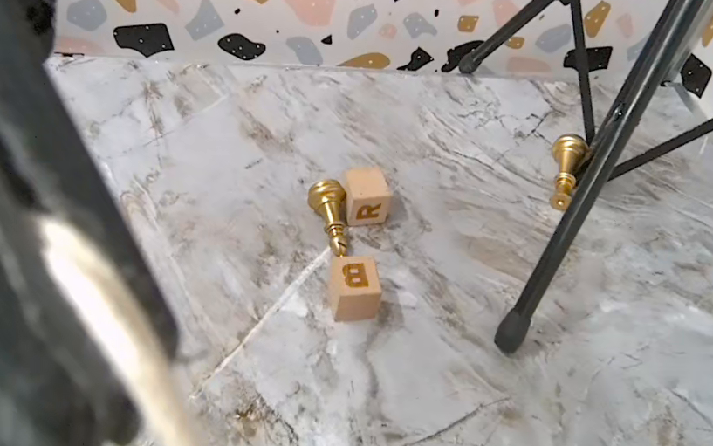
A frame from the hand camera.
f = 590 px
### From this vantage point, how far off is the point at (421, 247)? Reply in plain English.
The camera depth at the point at (421, 247) is 0.453 meters.

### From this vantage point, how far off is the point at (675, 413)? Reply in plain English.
The camera depth at the point at (675, 413) is 0.395 meters.

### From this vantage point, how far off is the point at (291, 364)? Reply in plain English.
The camera depth at the point at (291, 364) is 0.373 meters.

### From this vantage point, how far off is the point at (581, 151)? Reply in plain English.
The camera depth at the point at (581, 151) is 0.515 meters.

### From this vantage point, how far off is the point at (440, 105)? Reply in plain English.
The camera depth at the point at (440, 105) is 0.568 meters.

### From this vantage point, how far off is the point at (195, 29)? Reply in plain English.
The camera depth at the point at (195, 29) is 0.607 meters.

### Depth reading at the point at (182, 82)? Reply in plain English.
From the viewpoint of this photo, the point at (182, 82) is 0.531 meters away.

